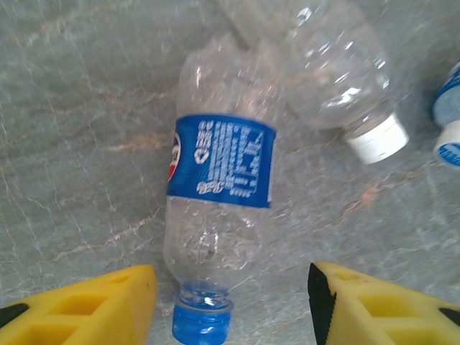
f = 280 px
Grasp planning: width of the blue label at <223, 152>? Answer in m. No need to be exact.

I'd estimate 0.05 metres.

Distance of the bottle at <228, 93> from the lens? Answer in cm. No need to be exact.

It's roughly 14 centimetres from the lens.

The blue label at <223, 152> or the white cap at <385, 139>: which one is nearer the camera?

The blue label, it seems.

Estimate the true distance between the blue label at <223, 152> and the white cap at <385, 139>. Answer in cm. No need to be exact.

About 11 centimetres, straight-line.

